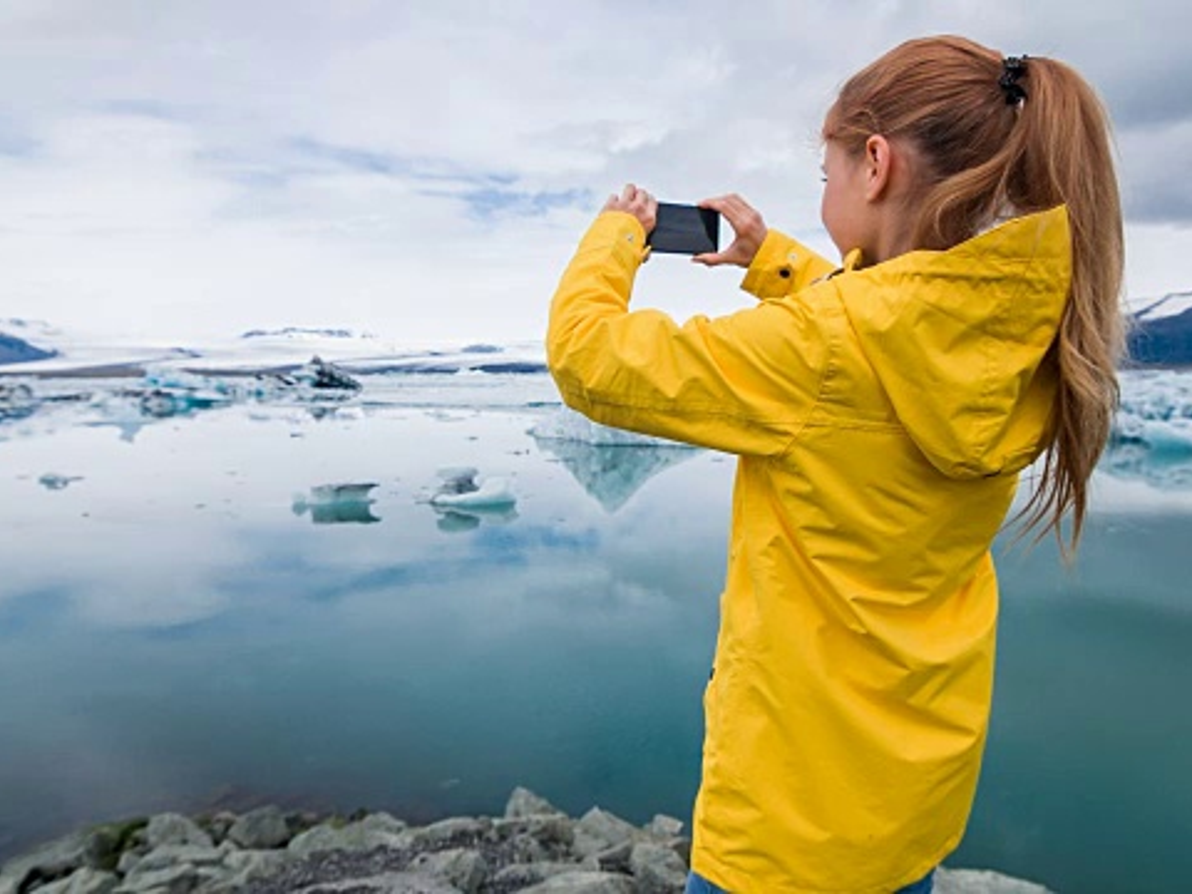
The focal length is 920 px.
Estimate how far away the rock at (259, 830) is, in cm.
302.0
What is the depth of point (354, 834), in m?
2.848
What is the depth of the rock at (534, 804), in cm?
312.3
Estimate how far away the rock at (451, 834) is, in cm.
284.0
